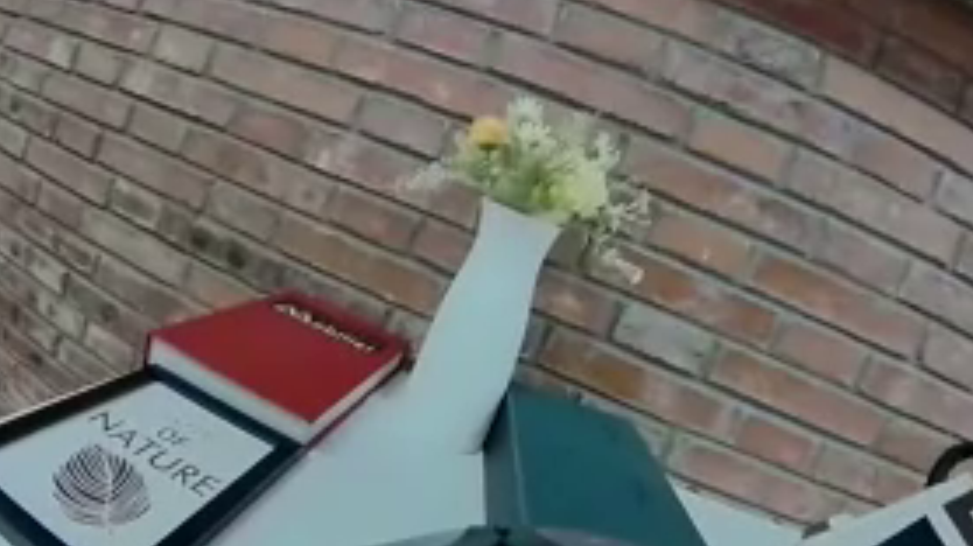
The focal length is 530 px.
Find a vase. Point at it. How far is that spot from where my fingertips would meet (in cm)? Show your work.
Where the fingertips would meet: pixel (519, 519), depth ≈ 11.0 cm
Vase: pixel (467, 358), depth ≈ 48.5 cm
Forward = object depth - fingertip depth = 48.5 - 11.0 = 37.5 cm
Right of the fingertips ≈ -2.3 cm
Down from the fingertips ≈ 2.3 cm
Total distance = sqrt(forward^2 + right^2 + down^2) = sqrt(37.5^2 + (-2.3)^2 + 2.3^2) = 37.6 cm
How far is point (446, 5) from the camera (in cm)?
58.8
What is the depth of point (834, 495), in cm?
55.9
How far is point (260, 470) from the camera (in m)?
0.35
